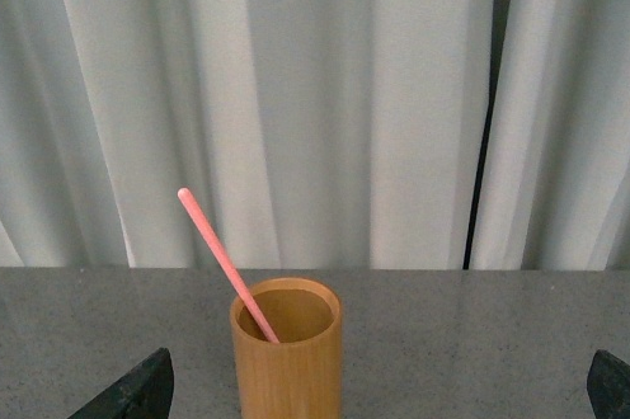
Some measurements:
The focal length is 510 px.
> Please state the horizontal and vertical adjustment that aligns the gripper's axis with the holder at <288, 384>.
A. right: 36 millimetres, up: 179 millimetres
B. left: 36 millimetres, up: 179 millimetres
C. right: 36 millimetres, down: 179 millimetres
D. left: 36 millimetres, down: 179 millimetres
D.
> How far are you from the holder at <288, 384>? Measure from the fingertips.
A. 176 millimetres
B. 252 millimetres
B.
